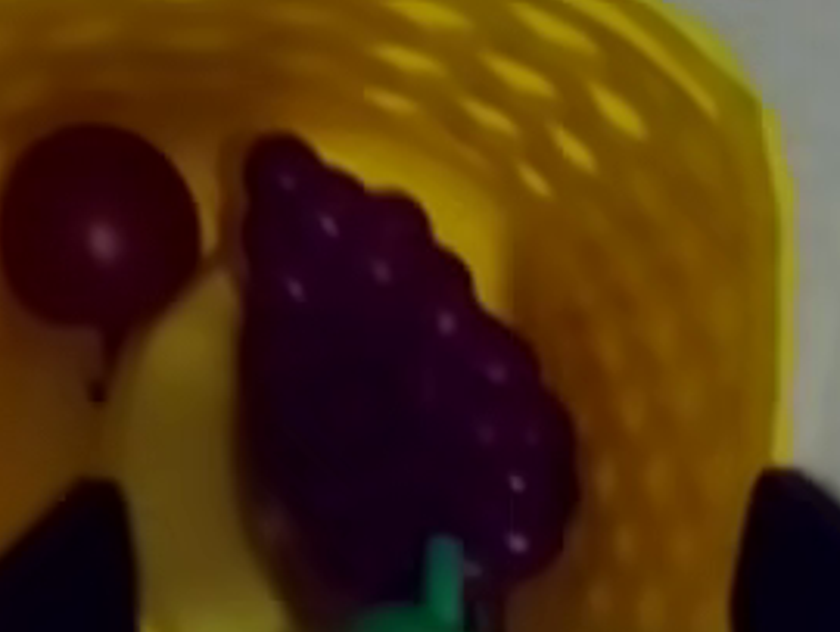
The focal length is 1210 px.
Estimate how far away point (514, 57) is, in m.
0.263
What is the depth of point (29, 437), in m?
0.289
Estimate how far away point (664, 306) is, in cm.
25.9
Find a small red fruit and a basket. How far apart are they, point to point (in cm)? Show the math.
Small red fruit: at (91, 225), depth ≈ 28.7 cm
Basket: at (676, 228), depth ≈ 25.2 cm
Offset in the image plane ≈ 13.4 cm
Depth offset = 28.7 - 25.2 = 3.5 cm
Straight-line distance = √(offset in the image plane² + depth offset²) = √(13.4² + 3.5²) = 13.8 cm
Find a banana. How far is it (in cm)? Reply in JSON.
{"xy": [185, 459], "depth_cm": 27.8}
